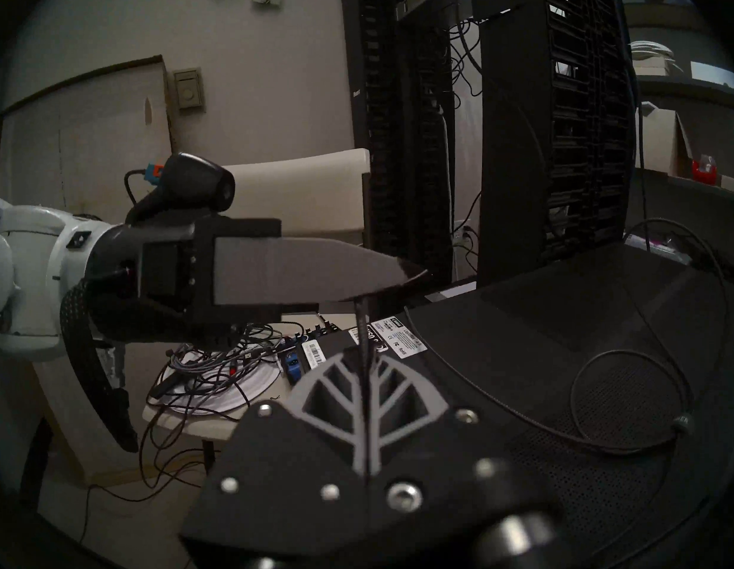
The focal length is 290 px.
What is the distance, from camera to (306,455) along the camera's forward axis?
0.211 feet

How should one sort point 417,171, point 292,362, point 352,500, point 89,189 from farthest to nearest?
1. point 417,171
2. point 89,189
3. point 292,362
4. point 352,500

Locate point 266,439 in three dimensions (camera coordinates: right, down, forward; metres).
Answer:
(-0.025, 0.039, 0.069)

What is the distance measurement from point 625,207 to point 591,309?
400mm

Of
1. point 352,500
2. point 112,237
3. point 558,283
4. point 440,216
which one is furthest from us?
point 440,216

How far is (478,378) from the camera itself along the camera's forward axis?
0.24 m

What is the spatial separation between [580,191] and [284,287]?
0.55 metres

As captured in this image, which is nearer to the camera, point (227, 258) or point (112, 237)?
point (227, 258)

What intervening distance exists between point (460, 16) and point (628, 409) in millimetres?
1031

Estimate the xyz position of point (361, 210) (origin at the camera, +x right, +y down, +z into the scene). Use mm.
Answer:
(-14, -185, 708)

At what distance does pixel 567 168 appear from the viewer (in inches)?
16.45

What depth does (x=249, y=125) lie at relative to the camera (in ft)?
2.84

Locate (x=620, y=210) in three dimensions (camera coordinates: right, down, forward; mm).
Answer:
(525, -150, 517)

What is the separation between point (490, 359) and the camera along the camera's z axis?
256 millimetres

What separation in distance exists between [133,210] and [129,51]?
3.286 feet

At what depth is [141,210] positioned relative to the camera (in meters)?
0.15

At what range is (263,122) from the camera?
0.88m

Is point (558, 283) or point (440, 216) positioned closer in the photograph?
point (558, 283)

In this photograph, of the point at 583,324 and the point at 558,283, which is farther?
the point at 558,283

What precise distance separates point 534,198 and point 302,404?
0.47 m

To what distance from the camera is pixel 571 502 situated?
0.441 feet

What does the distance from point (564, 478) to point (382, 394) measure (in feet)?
0.50

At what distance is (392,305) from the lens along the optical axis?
3.785ft
